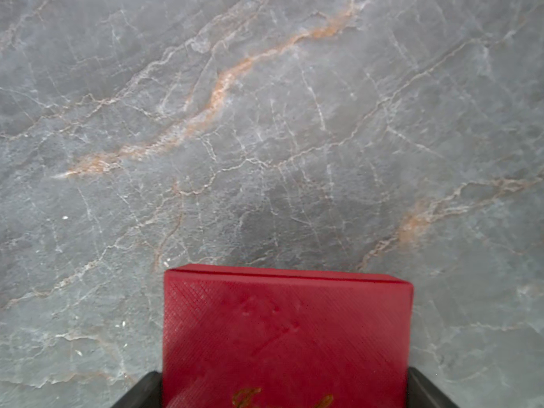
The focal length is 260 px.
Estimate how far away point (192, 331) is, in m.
0.085
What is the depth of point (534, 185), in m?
0.114
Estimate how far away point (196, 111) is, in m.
0.135
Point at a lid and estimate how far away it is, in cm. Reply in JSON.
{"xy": [286, 344], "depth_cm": 8.4}
